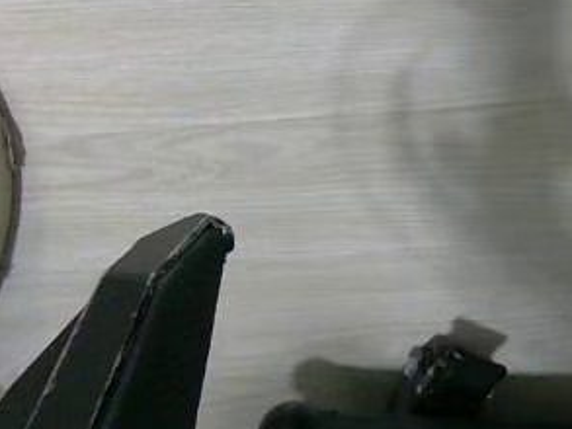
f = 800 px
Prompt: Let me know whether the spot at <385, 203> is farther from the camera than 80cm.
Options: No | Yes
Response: No

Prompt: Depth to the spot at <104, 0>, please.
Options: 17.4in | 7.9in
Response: 17.4in

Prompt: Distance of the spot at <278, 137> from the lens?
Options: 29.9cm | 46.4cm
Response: 46.4cm

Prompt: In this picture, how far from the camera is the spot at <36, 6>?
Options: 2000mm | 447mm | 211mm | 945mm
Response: 447mm

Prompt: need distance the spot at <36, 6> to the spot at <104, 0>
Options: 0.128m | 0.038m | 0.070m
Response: 0.038m

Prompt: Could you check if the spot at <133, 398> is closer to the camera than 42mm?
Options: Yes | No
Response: No

